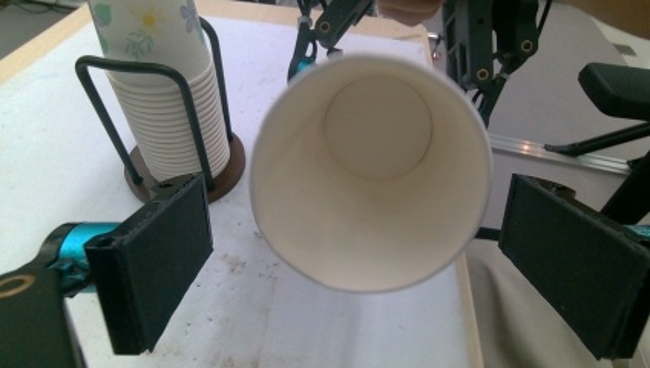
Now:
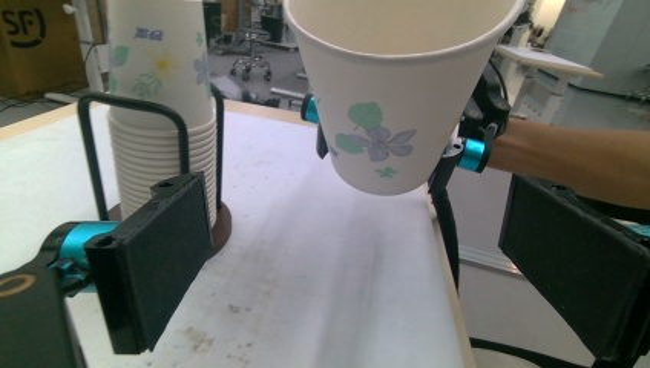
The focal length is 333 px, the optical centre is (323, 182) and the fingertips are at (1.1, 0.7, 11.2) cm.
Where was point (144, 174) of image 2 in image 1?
[154, 127]
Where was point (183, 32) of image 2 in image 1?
out of view
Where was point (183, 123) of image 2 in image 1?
[182, 78]
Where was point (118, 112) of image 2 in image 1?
[117, 75]
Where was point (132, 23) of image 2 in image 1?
out of view
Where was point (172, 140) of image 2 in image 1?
[174, 94]
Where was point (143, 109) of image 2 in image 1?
[140, 71]
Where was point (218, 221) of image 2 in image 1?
[232, 153]
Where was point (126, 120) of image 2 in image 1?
[126, 80]
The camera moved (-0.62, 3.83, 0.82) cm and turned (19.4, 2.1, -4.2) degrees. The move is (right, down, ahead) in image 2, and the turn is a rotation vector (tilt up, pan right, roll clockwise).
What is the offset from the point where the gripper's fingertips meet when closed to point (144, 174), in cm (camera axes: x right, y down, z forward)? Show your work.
Match in image 1: (154, 127)
Lens distortion: small
Without the rotation = (154, 127) rotated by (-19.4, -2.1, 4.2) degrees = (139, 228)
Shift in y = 228 − 174 = 54 px
Pixels from centre = 228 − 182 = 46 px
Depth = (focal length × move down − pixels from centre × move ahead) / shift = (333 × 3.83 − 46 × 0.82) / 54 = (1275.39 − 37.72) / 54 = 1237.67 / 54 = 22.9 cm
Right of the camera = (x − centre x) × depth / focal length = (144 − 323) × 22.9 / 333 = -12.3 cm
Down from the camera = (y − centre y) × depth / focal length = (174 − 182) × 22.9 / 333 = -0.6 cm
Offset = (right, down, depth) − fingertips = (-12.3, -0.6, 22.9) − (1.1, 0.7, 11.2) = (-13.4, -1.3, 11.7) cm
If I closed now, would that point be between the fingertips? no
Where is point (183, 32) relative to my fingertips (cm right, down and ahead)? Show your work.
Match in image 1: out of view, so can't triangulate
Estimated depth ≈ 20.0 cm
Right of the camera = (x − centre x) × depth / focal length = (183 − 323) × 20.0 / 333 = -8.4 cm
Down from the camera = (y − centre y) × depth / focal length = (32 − 182) × 20.0 / 333 = -9.0 cm
Offset = (right, down, depth) − fingertips = (-8.4, -9.0, 20.0) − (1.1, 0.7, 11.2) = (-9.5, -9.7, 8.8) cm
If I closed now, would that point be between the fingertips? no
